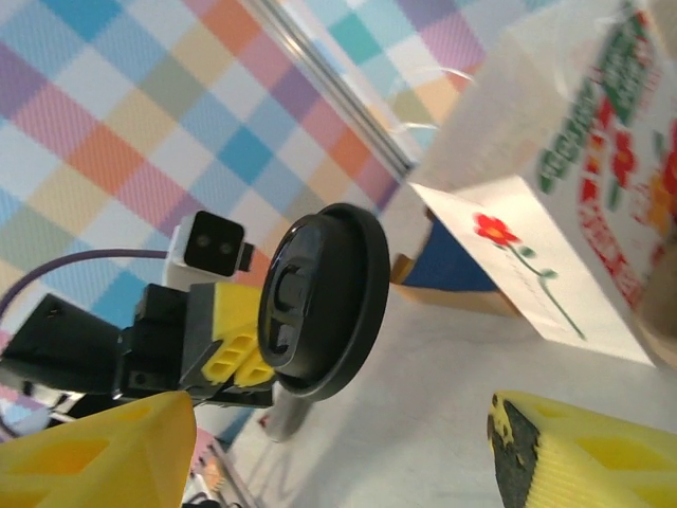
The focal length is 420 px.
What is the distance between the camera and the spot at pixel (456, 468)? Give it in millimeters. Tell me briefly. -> 457 millimeters from the camera.
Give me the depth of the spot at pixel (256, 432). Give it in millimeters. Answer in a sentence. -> It's about 746 millimeters away.
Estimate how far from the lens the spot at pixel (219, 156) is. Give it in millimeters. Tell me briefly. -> Approximately 792 millimeters.
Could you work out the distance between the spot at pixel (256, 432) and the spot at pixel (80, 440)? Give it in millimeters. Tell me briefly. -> Approximately 741 millimeters.
